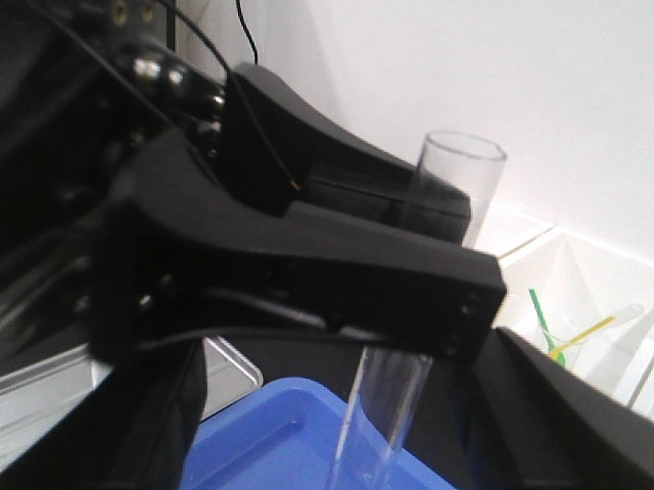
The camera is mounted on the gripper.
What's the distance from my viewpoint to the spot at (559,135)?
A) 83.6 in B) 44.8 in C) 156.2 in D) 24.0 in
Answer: D
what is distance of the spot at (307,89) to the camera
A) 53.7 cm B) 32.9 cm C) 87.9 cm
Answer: C
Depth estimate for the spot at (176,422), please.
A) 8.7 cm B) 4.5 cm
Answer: A
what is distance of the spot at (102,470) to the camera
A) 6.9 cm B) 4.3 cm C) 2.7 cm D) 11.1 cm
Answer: A
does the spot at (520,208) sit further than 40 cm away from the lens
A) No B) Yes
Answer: B
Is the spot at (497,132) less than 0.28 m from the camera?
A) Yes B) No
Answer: B
